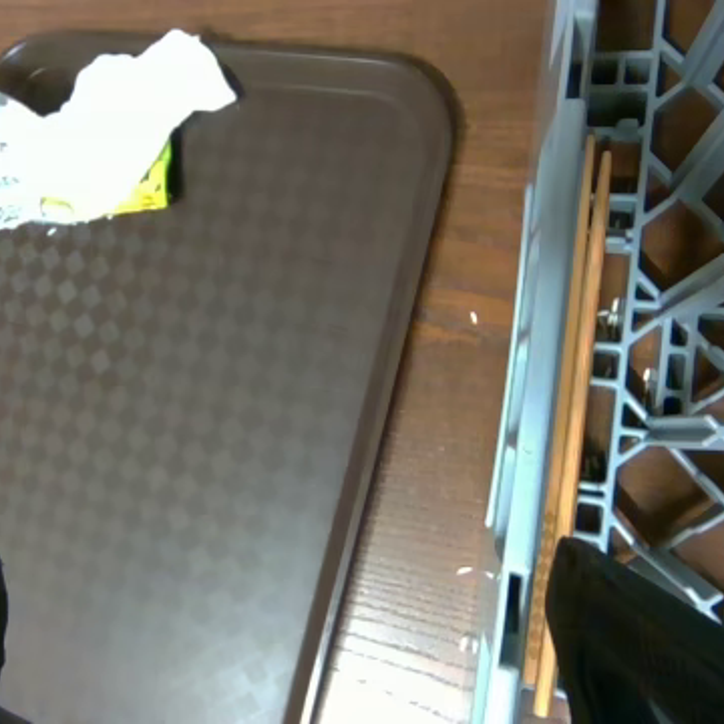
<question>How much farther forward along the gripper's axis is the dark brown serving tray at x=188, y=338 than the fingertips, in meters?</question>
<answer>Approx. 0.263 m.</answer>
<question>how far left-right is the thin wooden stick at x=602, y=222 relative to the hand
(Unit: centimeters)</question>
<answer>Right 13.9 cm.</answer>
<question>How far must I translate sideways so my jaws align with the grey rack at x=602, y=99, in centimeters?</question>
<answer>Right 14.7 cm.</answer>
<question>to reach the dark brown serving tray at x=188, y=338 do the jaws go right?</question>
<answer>No.</answer>
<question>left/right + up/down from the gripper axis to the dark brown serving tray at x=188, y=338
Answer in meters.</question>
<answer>Left 0.051 m, down 0.070 m.</answer>
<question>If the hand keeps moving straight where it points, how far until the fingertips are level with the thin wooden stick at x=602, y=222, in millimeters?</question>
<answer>Approx. 210 mm.</answer>
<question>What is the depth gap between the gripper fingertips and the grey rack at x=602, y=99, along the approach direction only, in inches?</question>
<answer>Approx. 9.8 in.</answer>
